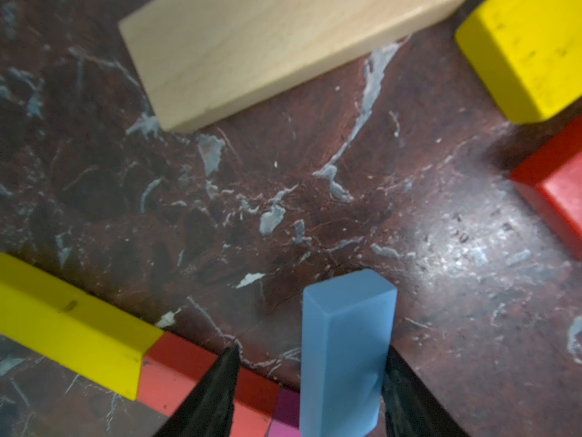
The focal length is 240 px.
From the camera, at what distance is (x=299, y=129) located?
8.3 centimetres

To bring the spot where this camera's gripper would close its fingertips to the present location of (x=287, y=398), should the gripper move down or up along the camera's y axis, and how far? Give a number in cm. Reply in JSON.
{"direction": "down", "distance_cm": 2.6}

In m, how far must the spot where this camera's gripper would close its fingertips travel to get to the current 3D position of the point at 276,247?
0.042

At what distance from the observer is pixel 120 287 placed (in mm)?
123

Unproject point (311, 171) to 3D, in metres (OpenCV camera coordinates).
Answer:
(0.008, -0.015, 0.086)

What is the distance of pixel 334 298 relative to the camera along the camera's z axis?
7.5 centimetres

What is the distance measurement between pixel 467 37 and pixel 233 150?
0.249 feet

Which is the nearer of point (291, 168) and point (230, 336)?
point (291, 168)

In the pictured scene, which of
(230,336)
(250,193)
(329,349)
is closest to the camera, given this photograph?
(329,349)

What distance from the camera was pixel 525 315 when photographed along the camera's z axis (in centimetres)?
8.2

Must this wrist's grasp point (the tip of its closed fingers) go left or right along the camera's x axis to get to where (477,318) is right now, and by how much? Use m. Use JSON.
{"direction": "right", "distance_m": 0.062}

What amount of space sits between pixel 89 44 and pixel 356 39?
94 mm

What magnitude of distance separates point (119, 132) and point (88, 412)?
16.5 cm

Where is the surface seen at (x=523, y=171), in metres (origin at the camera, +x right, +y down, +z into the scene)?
(0.068, -0.013, 0.066)

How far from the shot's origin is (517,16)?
0.050m

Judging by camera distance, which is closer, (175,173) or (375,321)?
(375,321)

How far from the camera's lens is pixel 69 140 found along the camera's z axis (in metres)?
0.106

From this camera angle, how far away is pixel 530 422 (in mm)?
93

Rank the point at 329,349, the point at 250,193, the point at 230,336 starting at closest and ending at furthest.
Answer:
the point at 329,349, the point at 250,193, the point at 230,336

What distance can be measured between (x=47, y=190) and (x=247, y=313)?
10.2 cm

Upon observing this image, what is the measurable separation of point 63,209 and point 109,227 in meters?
0.023

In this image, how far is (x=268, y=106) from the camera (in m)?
0.083

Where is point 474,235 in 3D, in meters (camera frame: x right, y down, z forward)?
(0.062, 0.005, 0.078)

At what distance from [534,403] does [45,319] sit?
8.23 inches

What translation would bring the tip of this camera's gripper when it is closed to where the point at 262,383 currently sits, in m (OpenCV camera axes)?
(-0.020, 0.021, 0.019)

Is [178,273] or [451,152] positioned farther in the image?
[178,273]

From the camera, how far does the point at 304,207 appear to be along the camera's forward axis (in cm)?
9.0
